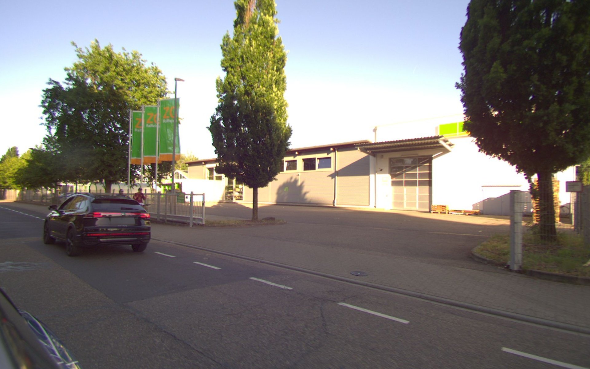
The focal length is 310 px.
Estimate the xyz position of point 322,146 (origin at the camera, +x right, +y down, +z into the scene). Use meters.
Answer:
(3.64, -4.07, 34.37)

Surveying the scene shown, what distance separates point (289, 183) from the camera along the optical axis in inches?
1498

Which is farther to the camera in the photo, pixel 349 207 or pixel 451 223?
pixel 349 207

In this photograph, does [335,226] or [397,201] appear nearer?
[335,226]

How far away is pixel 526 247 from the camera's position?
24.6 ft

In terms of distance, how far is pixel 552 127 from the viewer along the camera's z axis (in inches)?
303

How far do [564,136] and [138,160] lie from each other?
21583 millimetres

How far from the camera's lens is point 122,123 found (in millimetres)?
23433

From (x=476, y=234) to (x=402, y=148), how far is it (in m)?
17.8

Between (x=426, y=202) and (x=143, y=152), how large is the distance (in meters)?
23.2

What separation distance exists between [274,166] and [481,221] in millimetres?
11680

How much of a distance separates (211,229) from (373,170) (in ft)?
70.3

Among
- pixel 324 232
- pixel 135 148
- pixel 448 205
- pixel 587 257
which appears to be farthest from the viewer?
pixel 448 205

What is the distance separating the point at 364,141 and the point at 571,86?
1952 cm

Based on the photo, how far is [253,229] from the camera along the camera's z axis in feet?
43.5

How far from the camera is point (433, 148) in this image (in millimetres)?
26816

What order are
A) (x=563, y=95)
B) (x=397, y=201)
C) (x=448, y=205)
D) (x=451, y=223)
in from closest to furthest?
(x=563, y=95) → (x=451, y=223) → (x=448, y=205) → (x=397, y=201)

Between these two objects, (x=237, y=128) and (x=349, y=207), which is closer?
(x=237, y=128)

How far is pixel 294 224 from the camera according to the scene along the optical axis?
51.6 ft

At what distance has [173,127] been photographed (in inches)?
701

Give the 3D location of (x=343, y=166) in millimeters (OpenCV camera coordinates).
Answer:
(5648, -1761, 32956)

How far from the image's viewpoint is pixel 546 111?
24.8 ft

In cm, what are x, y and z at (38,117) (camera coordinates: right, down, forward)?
(-1808, -462, 2202)
